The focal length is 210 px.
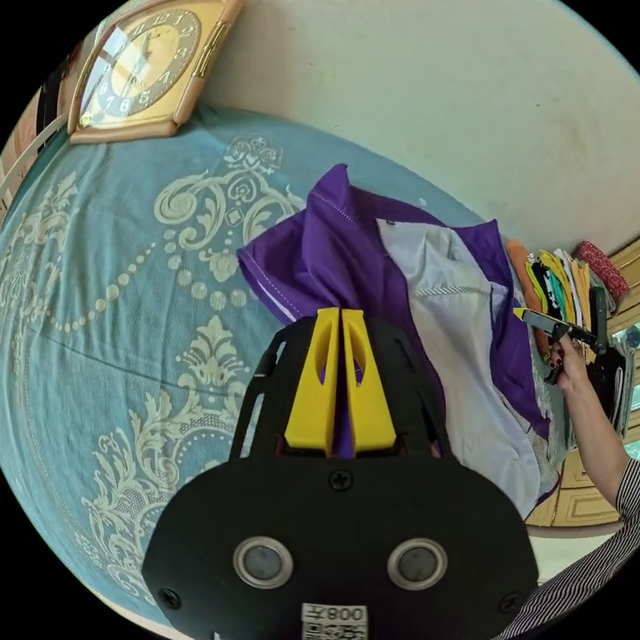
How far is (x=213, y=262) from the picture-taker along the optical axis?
202 millimetres

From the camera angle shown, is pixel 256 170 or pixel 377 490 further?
pixel 256 170

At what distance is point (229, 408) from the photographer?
0.169 meters

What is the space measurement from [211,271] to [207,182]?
0.452 feet

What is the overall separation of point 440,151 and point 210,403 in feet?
2.076

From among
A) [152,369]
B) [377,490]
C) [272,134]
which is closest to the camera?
[377,490]

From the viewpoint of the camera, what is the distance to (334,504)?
42 millimetres

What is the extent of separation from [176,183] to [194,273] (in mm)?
146

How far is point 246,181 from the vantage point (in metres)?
0.244

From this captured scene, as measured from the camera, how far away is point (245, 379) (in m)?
0.181

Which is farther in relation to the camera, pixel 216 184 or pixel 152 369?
pixel 216 184

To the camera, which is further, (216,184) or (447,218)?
(447,218)

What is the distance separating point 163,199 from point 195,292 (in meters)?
0.142

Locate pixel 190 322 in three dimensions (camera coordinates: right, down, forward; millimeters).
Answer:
(-120, 2, 179)

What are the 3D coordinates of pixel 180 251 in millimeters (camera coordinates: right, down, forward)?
(-148, -70, 193)

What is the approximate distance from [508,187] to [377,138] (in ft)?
1.376

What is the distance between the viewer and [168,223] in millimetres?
195

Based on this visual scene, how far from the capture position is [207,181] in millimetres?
225

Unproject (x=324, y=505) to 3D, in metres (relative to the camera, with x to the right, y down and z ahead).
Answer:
(0.000, 0.046, 0.042)

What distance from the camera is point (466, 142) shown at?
0.314 metres

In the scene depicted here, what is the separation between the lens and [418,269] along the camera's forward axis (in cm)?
26.6

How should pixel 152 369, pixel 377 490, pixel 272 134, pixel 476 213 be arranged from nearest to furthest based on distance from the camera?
pixel 377 490 → pixel 152 369 → pixel 272 134 → pixel 476 213

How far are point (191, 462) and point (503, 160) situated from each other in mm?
804
